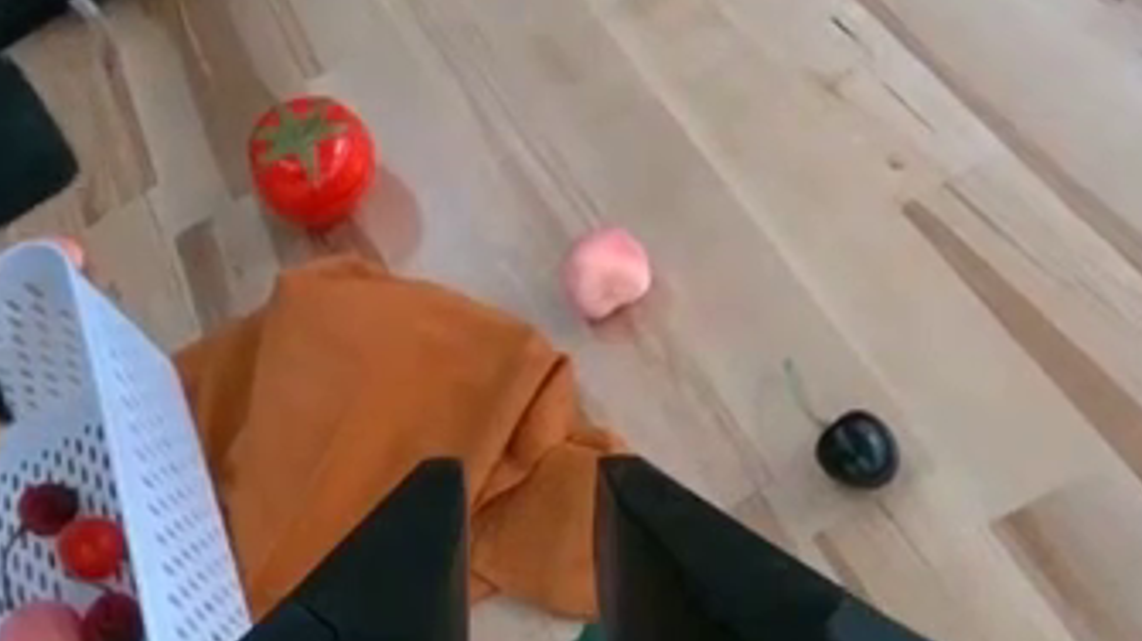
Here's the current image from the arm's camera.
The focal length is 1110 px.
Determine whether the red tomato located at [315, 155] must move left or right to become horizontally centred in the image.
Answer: right
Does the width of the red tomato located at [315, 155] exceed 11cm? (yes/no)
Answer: no
